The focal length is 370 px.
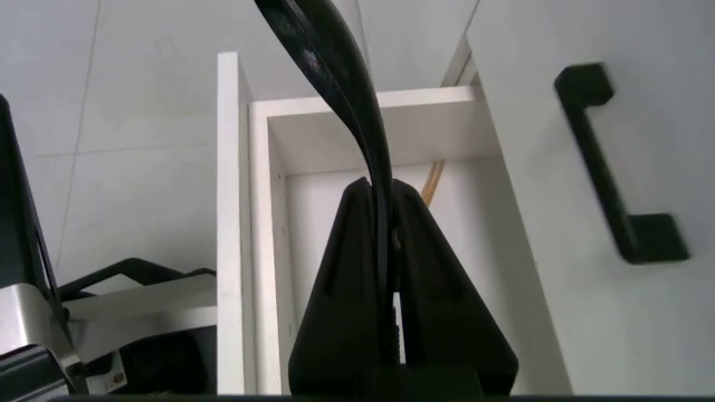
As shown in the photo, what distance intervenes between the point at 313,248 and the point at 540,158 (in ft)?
0.890

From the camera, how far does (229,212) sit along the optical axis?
0.258m

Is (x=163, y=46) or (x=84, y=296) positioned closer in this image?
(x=84, y=296)

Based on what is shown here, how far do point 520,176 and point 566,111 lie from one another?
0.097 meters

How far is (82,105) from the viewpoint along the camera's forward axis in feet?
2.877

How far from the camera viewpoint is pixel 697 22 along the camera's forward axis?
0.433ft

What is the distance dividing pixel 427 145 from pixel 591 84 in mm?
254

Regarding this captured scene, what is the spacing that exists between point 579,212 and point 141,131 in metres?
0.924

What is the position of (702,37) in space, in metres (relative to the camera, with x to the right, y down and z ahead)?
(0.127, -0.060, 0.131)

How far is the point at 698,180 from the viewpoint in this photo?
5.49 inches

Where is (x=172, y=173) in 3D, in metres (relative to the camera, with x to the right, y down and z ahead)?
(-0.413, -0.063, 0.820)

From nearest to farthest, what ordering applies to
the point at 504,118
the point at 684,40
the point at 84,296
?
the point at 684,40 < the point at 504,118 < the point at 84,296

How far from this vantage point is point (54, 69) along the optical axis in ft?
2.995

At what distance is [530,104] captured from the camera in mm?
249

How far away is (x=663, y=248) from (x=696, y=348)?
43 millimetres

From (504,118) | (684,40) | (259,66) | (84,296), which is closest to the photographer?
(684,40)

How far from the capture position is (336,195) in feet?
1.488

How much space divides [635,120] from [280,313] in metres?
0.264

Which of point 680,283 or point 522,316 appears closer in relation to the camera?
point 680,283

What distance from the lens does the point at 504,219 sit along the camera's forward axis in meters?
0.424

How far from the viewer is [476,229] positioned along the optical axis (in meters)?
0.422

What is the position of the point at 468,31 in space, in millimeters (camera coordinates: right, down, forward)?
(107, -160, 340)

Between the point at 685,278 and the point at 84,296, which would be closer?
the point at 685,278
